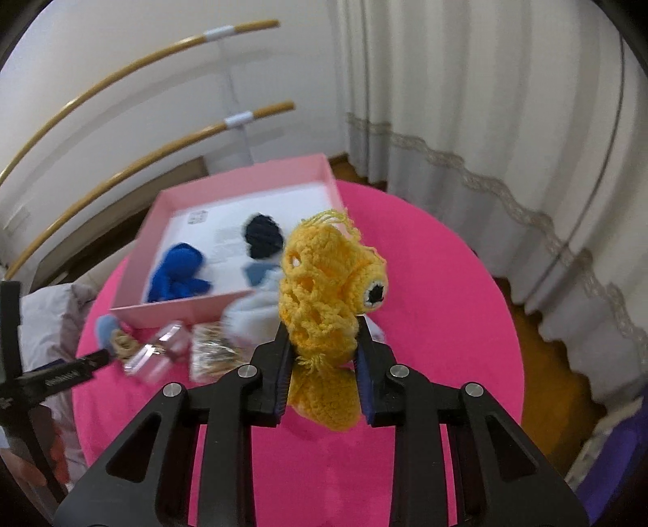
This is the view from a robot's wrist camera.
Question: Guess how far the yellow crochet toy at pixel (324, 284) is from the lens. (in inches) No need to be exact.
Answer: 4

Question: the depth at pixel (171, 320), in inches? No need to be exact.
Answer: 9

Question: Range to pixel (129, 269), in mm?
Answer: 260

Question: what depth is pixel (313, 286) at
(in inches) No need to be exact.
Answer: 4

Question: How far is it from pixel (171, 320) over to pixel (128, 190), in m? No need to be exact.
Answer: 1.41

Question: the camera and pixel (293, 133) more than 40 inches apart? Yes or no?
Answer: Yes.

